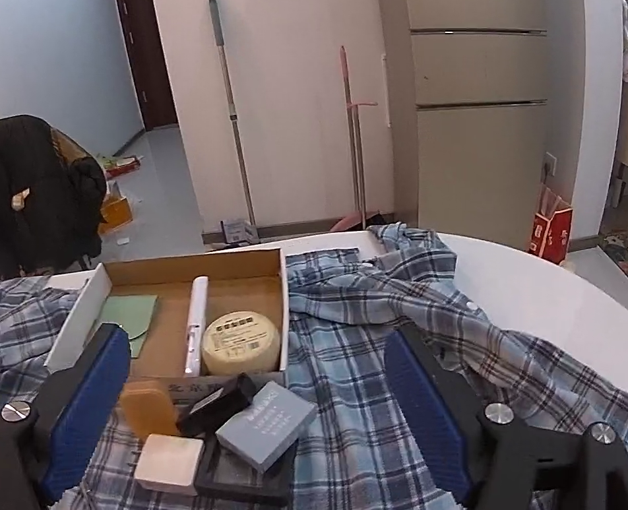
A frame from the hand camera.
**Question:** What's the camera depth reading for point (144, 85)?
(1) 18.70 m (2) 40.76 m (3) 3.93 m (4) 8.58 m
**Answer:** 3

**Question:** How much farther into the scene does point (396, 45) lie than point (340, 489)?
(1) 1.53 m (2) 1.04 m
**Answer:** 2

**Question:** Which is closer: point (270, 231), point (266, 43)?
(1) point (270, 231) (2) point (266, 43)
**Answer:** 2

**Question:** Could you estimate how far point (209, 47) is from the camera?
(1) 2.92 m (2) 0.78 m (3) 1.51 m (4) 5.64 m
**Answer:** 3

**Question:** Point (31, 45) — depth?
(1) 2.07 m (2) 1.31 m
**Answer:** 1

